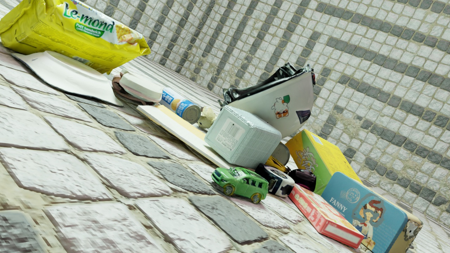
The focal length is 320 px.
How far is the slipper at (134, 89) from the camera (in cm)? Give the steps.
Opposite edges: (113, 78), (161, 98)
True span parallel to the image plane ≈ 11.5 cm
Apparent span = √((161 − 113)² + (98 − 78)²) = 52 px
Distance from the camera = focal length × true span / apparent span = 320 × 11.5 / 52 = 70.8 cm
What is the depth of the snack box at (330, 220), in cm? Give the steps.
Opposite edges: (292, 188), (357, 248)
True span parallel to the image plane ≈ 15.2 cm
Apparent span = √((357 − 292)² + (248 − 188)²) = 88 px
Distance from the camera = focal length × true span / apparent span = 320 × 15.2 / 88 = 55.3 cm
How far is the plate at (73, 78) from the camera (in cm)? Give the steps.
Opposite edges: (12, 55), (119, 100)
True span parallel to the image plane ≈ 20.6 cm
Apparent span = √((119 − 12)² + (100 − 55)²) = 116 px
Distance from the camera = focal length × true span / apparent span = 320 × 20.6 / 116 = 56.8 cm
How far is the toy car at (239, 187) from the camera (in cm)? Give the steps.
Opposite edges: (211, 174), (268, 191)
True span parallel to the image plane ≈ 8.3 cm
Apparent span = √((268 − 211)² + (191 − 174)²) = 59 px
Distance from the camera = focal length × true span / apparent span = 320 × 8.3 / 59 = 45.0 cm
